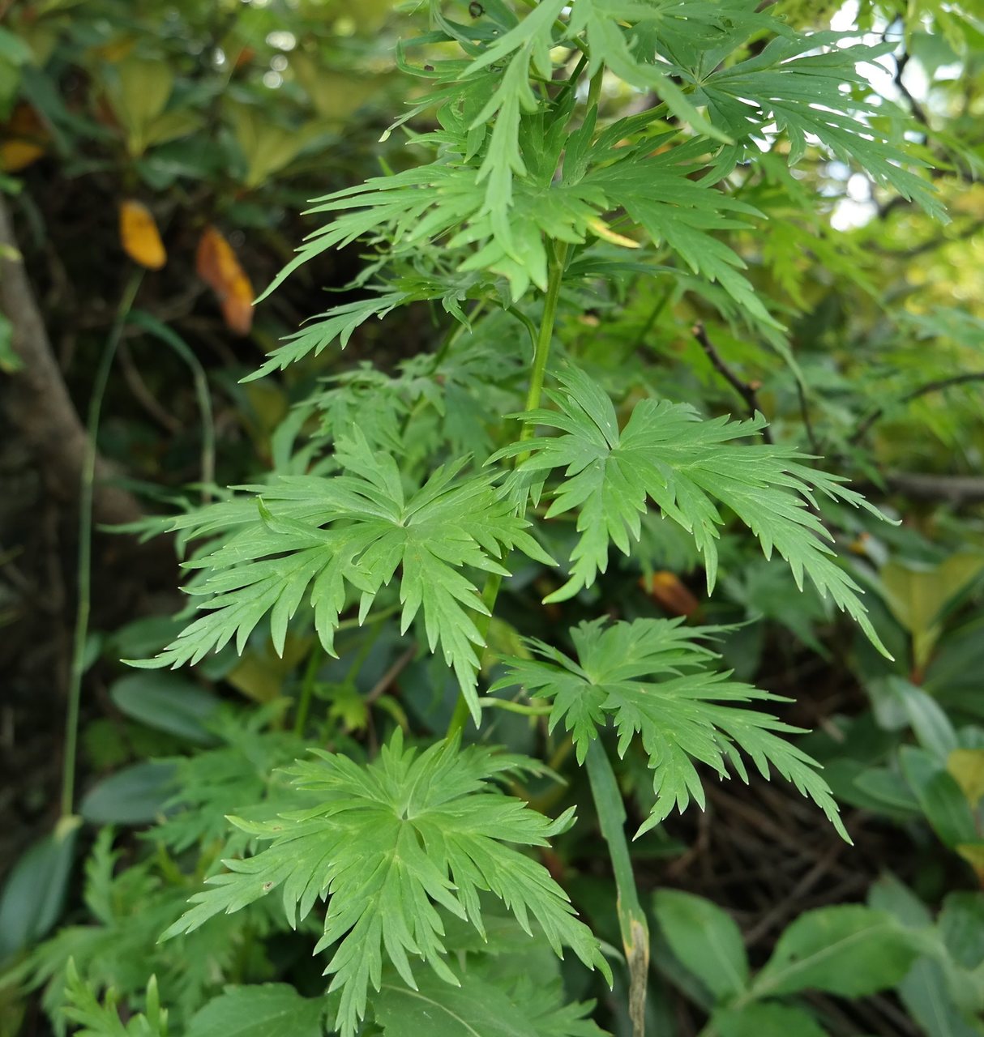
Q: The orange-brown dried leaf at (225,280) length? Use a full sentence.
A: The true length of the orange-brown dried leaf at (225,280), not its pixel size, is 5 centimeters.
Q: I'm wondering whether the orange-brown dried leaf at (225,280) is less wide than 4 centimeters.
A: Yes
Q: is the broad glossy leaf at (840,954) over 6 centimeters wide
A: No
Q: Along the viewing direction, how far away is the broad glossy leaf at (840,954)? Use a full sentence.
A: Judging by eye, the broad glossy leaf at (840,954) is 45 centimeters from the camera.
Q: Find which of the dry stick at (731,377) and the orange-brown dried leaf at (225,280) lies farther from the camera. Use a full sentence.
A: Between the orange-brown dried leaf at (225,280) and the dry stick at (731,377), the one that lies farther from the camera is the orange-brown dried leaf.
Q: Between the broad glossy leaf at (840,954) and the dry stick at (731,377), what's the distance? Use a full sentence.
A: The straight-line distance between the broad glossy leaf at (840,954) and the dry stick at (731,377) is 22 centimeters.
